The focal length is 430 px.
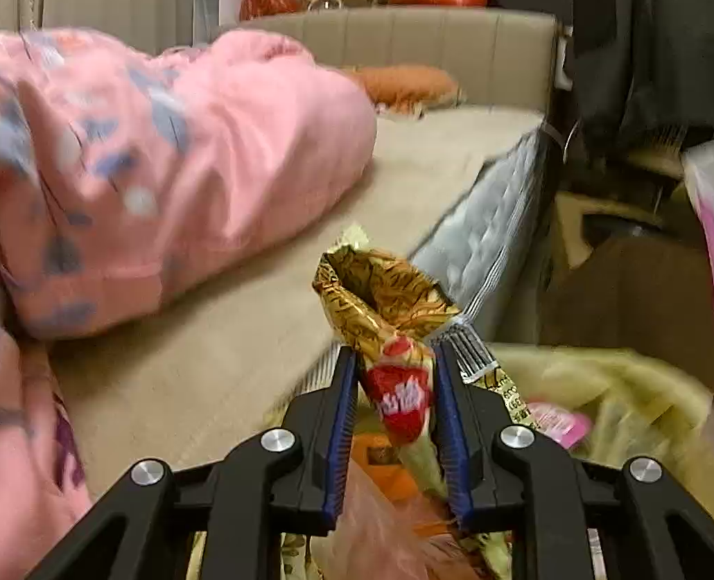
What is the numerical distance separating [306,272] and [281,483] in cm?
24.1

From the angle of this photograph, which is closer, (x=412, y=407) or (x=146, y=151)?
(x=412, y=407)

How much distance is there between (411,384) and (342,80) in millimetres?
438

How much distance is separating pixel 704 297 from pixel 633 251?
0.085 metres

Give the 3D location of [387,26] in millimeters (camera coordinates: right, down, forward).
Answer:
(89, -895, 1252)

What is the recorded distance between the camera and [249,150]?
29.7 cm

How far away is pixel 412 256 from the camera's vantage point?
13.96 inches

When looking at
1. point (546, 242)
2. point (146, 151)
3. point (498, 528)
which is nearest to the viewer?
point (498, 528)

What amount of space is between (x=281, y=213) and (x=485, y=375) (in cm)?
24.2

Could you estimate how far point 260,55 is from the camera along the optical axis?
0.815m

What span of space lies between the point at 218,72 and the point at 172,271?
11.12 inches

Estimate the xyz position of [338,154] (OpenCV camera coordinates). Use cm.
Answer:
(-1.8, -12.7, 38.7)

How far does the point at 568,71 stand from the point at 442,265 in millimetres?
1039

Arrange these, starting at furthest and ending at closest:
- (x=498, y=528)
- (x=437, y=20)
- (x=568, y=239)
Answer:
(x=437, y=20), (x=568, y=239), (x=498, y=528)

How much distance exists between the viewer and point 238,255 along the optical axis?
29.1 cm

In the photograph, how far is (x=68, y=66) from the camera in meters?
0.195

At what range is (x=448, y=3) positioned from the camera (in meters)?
1.176

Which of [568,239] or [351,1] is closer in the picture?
[568,239]

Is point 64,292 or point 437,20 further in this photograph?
point 437,20

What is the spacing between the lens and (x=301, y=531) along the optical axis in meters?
0.070

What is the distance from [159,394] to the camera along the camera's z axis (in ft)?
0.654

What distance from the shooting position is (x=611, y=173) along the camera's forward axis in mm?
1157

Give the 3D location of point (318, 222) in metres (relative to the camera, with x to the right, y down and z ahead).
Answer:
(-0.036, -0.062, 0.390)
